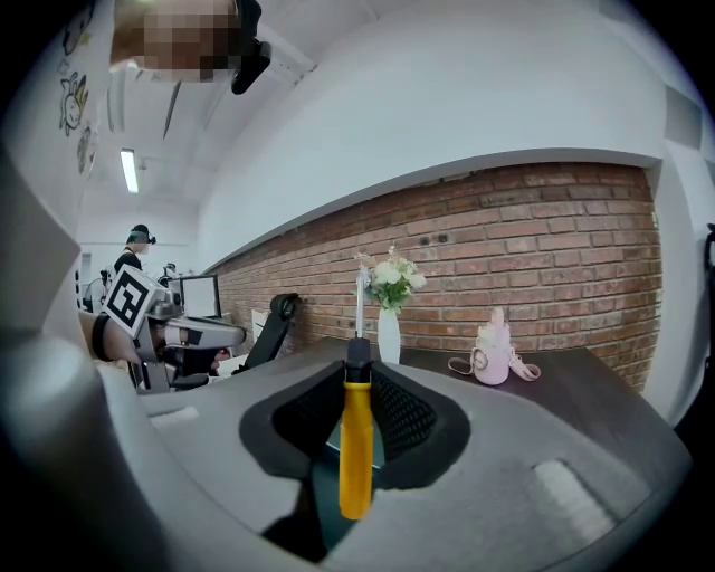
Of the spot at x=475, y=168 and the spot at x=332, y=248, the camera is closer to the spot at x=475, y=168.
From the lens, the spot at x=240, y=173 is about 51.7 inches away.
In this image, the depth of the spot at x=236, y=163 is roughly 56.0 inches.
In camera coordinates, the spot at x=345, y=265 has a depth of 33.0 inches.
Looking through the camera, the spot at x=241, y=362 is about 45.0 inches away.
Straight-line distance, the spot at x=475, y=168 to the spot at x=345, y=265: 26.9 inches.
